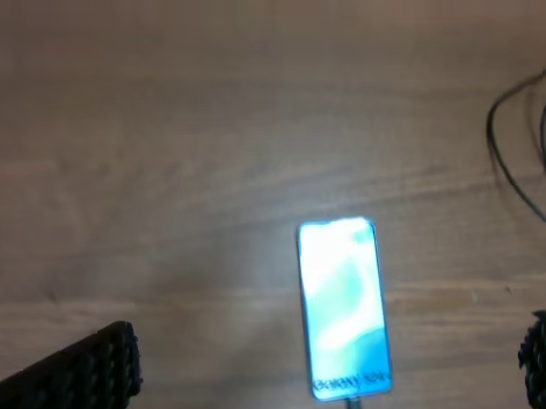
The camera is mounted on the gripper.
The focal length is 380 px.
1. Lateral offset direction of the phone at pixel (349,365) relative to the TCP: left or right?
right
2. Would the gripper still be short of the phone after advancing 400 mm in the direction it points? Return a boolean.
false
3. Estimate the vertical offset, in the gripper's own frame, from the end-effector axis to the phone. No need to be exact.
down: 204 mm
